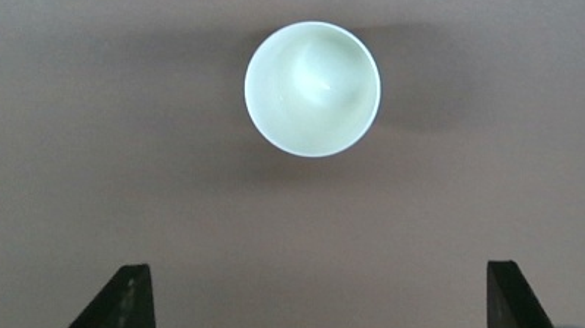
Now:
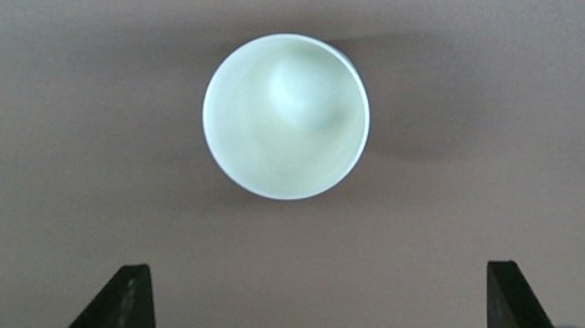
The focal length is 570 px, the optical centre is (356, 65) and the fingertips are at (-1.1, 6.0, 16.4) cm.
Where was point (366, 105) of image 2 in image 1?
[377, 85]
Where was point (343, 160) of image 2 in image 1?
[356, 129]
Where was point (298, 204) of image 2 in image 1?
[314, 168]
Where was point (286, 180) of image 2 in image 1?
[309, 141]
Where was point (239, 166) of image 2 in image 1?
[271, 128]
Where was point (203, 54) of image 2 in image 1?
[237, 41]
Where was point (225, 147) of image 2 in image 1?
[260, 114]
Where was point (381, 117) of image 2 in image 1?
[389, 95]
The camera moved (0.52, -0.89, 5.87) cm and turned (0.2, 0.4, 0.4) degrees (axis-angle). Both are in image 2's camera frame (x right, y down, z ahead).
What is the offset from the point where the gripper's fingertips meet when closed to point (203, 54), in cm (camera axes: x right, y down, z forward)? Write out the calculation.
Match in image 1: (237, 41)
Lens distortion: small
Corrected for the turn = (237, 41) rotated by (-0.2, -0.4, -0.4) degrees = (233, 44)
Shift in x = 233 - 203 = 30 px
Pixels from centre = 233 - 356 = -123 px
Depth = (focal length * move right - pixels from centre * move ahead) / shift = (570 * 0.52 - (-123) * 5.87) / 30 = (296.4 - (-722.01)) / 30 = 1018.41 / 30 = 33.9 cm
Right of the camera = (x - centre x) * depth / focal length = (203 - 356) * 33.9 / 570 = -9.1 cm
Down from the camera = (y - centre y) * depth / focal length = (54 - 65) * 33.9 / 570 = -0.7 cm
Offset = (right, down, depth) - fingertips = (-9.1, -0.7, 33.9) - (-1.1, 6.0, 16.4) = (-8.0, -6.7, 17.5) cm
Between the fingers? no
